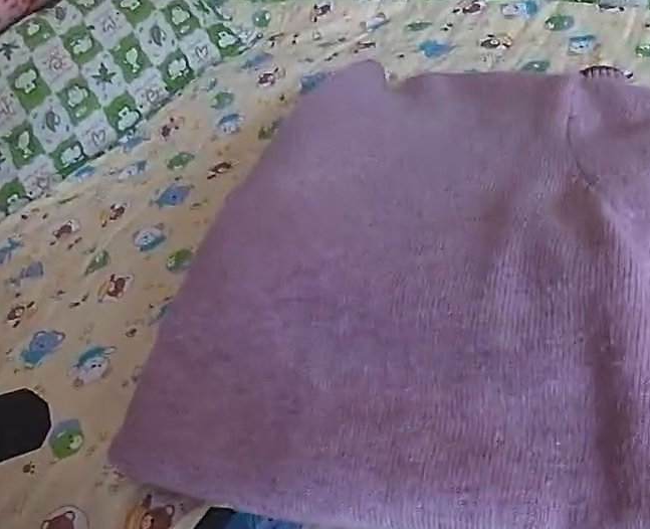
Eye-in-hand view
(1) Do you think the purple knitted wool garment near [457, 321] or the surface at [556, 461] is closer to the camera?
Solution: the surface at [556, 461]
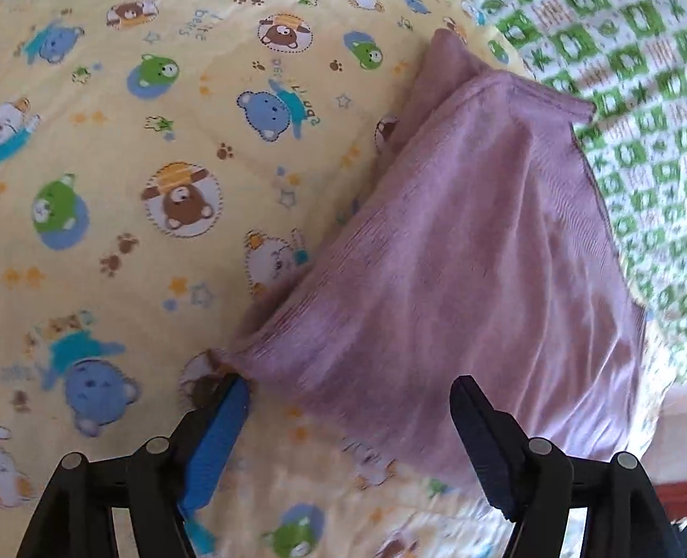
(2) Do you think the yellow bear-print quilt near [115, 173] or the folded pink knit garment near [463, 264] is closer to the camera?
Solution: the yellow bear-print quilt
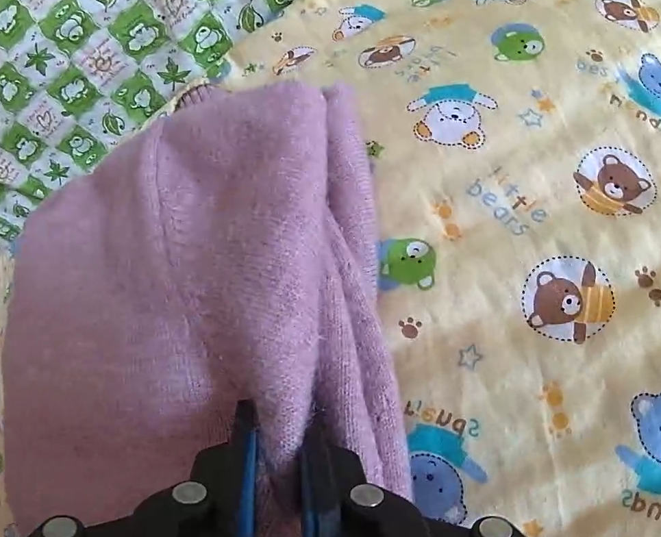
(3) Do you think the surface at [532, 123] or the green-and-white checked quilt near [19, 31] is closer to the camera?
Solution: the surface at [532, 123]
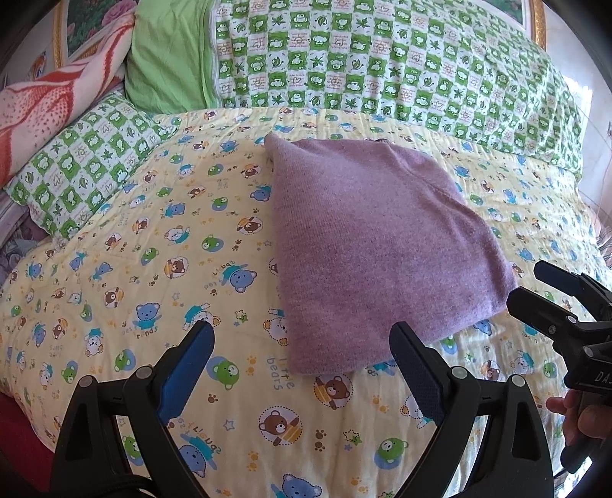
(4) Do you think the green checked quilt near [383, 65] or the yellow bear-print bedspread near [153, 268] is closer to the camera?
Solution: the yellow bear-print bedspread
